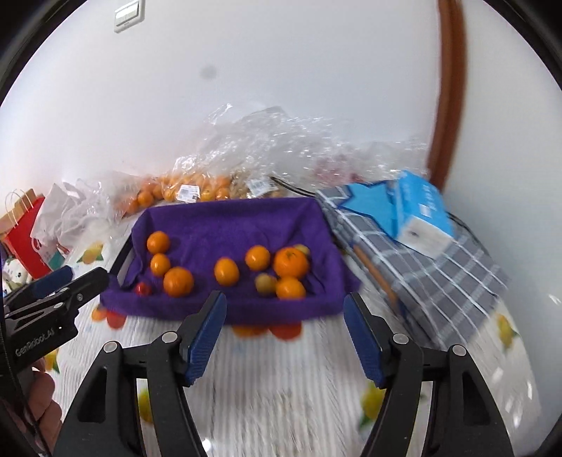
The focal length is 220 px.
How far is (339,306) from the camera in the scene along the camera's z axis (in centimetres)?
23.8

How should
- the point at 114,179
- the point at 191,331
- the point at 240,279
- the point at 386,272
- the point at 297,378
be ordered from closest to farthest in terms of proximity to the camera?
the point at 191,331 → the point at 297,378 → the point at 386,272 → the point at 240,279 → the point at 114,179

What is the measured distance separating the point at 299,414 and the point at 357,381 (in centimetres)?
7.0

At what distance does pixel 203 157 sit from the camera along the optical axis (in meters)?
0.45

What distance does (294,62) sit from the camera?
355 mm

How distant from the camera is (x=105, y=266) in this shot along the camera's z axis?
298 millimetres

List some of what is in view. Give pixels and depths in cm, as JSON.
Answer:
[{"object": "grey checked cloth", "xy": [438, 274], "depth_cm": 26.8}, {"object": "pale yellow fruit", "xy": [265, 283], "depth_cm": 25.6}, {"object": "small red fruit", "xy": [144, 288], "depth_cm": 24.2}, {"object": "purple towel", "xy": [239, 217], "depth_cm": 38.1}, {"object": "blue box", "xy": [421, 214], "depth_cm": 26.6}]

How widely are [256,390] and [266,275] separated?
0.449 ft

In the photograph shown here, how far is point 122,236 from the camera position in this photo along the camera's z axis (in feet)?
1.18

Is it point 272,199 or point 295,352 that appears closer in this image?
point 295,352

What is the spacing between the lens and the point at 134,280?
0.882ft

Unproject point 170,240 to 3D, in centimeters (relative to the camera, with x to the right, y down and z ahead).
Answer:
(-20.2, 0.2, 34.4)

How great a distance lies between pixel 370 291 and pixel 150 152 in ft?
1.90

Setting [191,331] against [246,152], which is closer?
[191,331]

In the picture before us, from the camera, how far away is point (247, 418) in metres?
0.16

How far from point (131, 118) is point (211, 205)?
35.6 cm

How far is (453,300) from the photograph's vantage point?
0.22 m

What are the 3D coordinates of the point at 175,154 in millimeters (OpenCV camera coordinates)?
(-274, -212, 462)
